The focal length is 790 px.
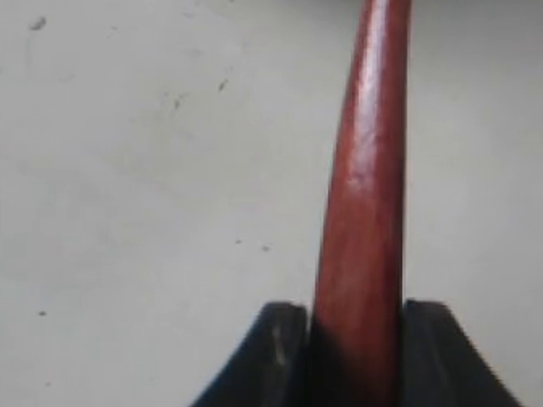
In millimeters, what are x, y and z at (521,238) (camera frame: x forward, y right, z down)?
(256, 82, 12)

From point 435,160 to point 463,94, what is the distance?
23mm

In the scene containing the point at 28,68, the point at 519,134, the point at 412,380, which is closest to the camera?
the point at 412,380

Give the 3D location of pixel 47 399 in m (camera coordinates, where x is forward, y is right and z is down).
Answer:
(0.248, -0.064, 0.057)

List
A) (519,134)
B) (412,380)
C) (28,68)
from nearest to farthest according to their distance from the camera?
(412,380) < (28,68) < (519,134)

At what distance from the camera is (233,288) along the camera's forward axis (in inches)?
9.76

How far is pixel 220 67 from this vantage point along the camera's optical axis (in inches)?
9.24

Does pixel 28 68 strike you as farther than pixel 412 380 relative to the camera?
Yes

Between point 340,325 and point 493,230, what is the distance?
6.29 inches

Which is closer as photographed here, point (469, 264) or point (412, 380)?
point (412, 380)

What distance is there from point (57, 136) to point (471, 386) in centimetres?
17.0

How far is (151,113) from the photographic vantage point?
0.235 m

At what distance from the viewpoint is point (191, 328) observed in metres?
0.249

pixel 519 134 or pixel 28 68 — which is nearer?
pixel 28 68

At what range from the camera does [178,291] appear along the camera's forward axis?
24.6 centimetres

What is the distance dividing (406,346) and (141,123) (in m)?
0.148

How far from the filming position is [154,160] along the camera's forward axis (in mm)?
238

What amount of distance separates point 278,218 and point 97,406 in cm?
7.6

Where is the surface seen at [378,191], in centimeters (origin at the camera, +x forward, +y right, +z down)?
(10.8, 1.5, -0.2)

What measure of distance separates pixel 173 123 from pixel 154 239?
3.5 cm

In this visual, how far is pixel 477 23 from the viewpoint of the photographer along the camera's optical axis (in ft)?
0.790

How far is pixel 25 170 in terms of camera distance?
9.22 inches

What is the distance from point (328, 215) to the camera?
0.366ft
